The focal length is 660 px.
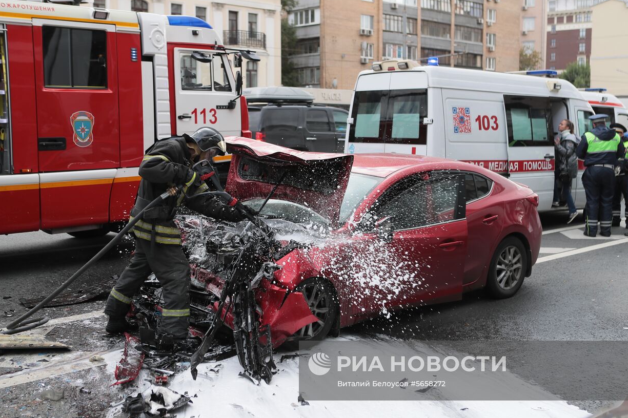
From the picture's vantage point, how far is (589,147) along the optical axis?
415 inches

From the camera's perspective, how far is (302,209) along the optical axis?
564cm

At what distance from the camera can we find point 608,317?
640cm

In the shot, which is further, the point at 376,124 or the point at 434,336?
the point at 376,124

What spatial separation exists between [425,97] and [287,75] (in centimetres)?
4869

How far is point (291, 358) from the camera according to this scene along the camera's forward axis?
4850mm

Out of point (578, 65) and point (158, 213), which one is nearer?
point (158, 213)

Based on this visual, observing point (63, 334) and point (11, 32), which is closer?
point (63, 334)

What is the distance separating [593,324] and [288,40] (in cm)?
5278

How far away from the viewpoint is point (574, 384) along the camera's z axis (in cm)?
477

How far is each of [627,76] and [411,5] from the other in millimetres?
24756

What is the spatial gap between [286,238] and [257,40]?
43.4m

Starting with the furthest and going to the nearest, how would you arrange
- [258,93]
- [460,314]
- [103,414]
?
[258,93] > [460,314] > [103,414]

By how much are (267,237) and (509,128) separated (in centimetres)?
672

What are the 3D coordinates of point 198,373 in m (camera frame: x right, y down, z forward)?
(-0.80, 1.13, 4.50)

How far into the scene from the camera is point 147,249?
196 inches

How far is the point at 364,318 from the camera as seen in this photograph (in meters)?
5.41

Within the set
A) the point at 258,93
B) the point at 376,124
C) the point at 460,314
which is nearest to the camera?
the point at 460,314

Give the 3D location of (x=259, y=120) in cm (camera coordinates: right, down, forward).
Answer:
(-145, -234, 1734)

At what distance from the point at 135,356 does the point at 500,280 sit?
380 centimetres

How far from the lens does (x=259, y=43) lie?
153 ft

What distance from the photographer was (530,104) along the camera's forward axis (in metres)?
11.0

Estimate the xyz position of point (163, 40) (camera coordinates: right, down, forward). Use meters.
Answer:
(-1.92, -2.14, 8.35)
